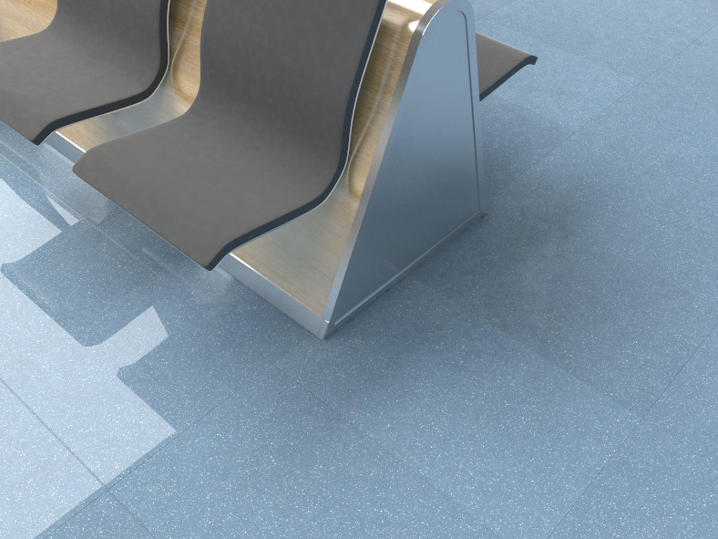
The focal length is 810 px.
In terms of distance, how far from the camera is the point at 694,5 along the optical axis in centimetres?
367

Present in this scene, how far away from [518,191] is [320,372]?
979mm

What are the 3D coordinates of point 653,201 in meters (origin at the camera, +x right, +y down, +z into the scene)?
(0.92, -0.21, 2.57)

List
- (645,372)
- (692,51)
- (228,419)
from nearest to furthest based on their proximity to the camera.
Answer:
(228,419) → (645,372) → (692,51)

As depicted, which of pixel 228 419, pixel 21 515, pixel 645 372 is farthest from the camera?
pixel 645 372

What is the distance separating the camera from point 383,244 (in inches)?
81.2

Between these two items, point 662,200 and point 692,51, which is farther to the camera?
point 692,51

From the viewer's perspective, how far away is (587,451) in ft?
6.10

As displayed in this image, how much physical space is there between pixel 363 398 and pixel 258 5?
95 centimetres

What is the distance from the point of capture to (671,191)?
2.62 m

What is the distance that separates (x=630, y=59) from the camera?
326cm

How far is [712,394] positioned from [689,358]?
115mm

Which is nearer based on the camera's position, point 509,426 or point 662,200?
point 509,426

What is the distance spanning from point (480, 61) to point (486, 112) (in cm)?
57

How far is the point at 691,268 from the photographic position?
7.70 ft

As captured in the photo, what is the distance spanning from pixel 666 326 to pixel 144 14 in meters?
1.61

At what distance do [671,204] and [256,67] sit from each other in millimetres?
1407

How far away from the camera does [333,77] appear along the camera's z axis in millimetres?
1778

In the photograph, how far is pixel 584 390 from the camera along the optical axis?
6.53 feet

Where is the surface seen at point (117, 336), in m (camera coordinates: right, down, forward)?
(-0.61, 0.17, 2.02)

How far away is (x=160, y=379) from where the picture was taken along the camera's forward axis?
1926 mm

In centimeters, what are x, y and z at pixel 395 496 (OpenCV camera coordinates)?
(8, 49, 174)

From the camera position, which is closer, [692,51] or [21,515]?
[21,515]
